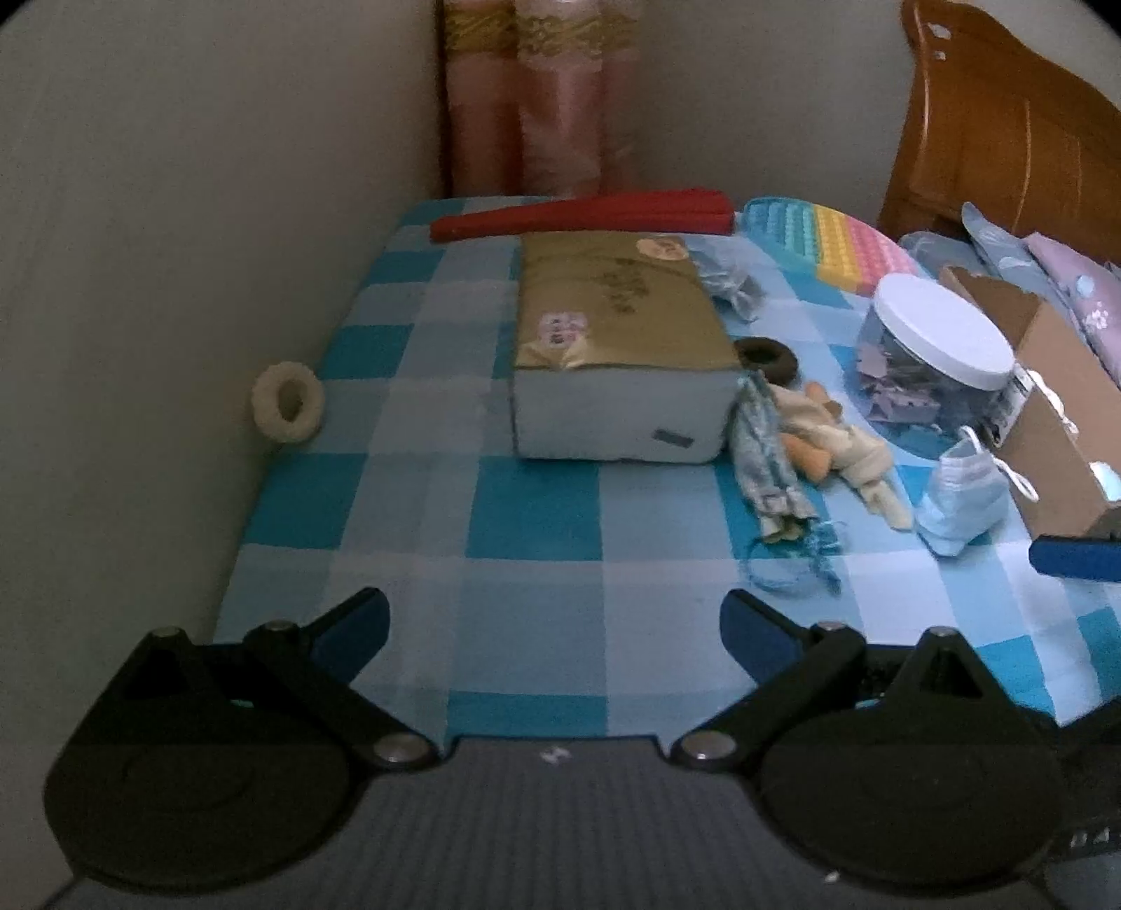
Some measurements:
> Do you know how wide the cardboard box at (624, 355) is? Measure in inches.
3.6 in
